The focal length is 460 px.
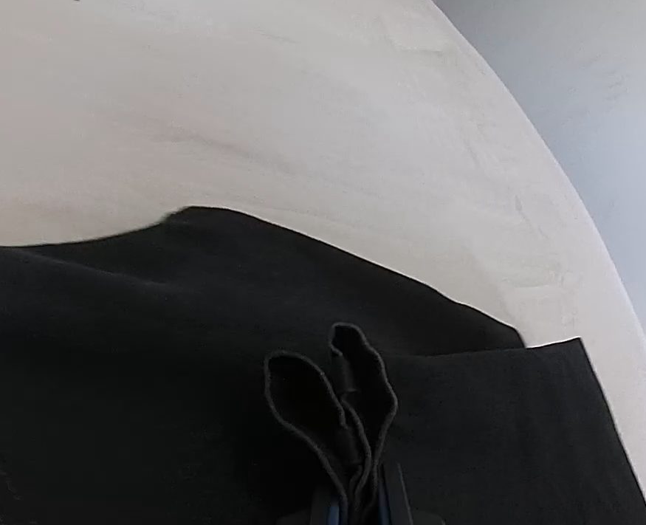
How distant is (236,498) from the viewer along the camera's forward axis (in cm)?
11.0

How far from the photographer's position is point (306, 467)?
0.121 metres

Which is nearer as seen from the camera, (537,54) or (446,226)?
(446,226)

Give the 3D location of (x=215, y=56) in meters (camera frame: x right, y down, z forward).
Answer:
(-0.076, -0.149, 0.300)

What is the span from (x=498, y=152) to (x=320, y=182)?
267mm

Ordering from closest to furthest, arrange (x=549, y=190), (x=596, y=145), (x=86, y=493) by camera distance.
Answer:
(x=86, y=493), (x=549, y=190), (x=596, y=145)

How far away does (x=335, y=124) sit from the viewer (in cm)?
30.2

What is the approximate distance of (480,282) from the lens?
267 mm

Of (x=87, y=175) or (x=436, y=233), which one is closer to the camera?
(x=87, y=175)

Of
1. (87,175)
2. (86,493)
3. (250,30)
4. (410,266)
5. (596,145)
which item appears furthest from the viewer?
(596,145)

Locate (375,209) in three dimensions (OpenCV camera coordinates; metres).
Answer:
(0.029, -0.030, 0.258)

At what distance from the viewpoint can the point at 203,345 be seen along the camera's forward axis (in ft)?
0.435

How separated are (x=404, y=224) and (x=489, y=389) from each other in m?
0.115

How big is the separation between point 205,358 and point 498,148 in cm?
41.5

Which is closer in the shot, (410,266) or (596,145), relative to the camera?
(410,266)

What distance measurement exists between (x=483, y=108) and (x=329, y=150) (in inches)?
12.94

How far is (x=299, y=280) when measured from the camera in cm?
17.7

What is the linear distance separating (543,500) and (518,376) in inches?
2.28

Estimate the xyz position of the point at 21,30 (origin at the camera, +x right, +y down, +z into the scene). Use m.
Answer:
(-0.185, -0.155, 0.215)

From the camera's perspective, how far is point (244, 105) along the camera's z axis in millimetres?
276

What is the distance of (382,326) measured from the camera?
0.606 ft

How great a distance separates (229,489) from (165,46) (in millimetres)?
281

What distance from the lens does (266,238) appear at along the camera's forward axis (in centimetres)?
18.4
